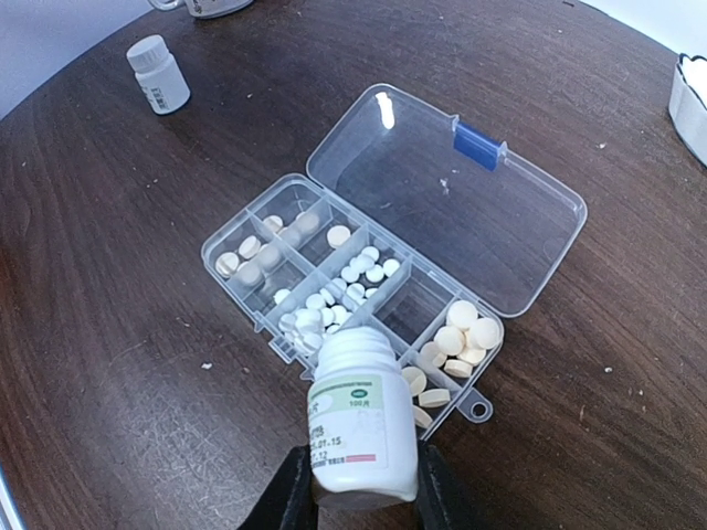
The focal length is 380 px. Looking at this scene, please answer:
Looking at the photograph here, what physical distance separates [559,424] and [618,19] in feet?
1.592

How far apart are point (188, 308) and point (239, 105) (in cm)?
15.7

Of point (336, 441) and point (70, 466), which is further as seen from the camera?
point (70, 466)

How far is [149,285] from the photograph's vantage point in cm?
17.7

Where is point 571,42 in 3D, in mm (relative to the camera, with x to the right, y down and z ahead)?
(206, -213, 279)

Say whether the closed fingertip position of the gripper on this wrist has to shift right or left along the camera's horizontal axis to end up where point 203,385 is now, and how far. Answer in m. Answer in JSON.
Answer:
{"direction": "left", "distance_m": 0.070}

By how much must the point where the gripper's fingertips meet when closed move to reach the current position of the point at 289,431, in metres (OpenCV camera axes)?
(-0.030, 0.014, 0.048)

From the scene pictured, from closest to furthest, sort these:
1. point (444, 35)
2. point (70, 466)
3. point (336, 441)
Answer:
point (336, 441) → point (70, 466) → point (444, 35)

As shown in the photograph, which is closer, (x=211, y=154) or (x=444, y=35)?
(x=211, y=154)

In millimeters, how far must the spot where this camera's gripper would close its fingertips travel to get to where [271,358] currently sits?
76

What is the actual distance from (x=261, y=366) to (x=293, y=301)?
32mm

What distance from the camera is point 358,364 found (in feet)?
0.314

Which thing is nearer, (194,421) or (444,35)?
(194,421)

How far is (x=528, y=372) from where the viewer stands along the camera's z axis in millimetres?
144

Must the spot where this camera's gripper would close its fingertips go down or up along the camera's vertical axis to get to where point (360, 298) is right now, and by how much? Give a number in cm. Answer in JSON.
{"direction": "up", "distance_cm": 3.9}

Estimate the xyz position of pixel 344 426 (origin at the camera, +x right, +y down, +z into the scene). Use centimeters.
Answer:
(-0.3, 3.8, 8.1)

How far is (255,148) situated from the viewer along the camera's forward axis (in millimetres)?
221

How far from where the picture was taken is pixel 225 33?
317 mm

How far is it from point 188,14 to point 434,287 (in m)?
0.458

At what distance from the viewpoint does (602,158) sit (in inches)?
7.92

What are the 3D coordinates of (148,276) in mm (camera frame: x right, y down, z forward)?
(-113, 8, 180)

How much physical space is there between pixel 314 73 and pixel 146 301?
0.201 metres

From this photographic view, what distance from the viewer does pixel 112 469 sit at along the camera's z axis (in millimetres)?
130

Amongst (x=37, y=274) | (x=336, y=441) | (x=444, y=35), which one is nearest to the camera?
(x=336, y=441)

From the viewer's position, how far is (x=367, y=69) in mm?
257

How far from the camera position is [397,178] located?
19.9cm

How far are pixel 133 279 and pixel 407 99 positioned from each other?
0.203 metres
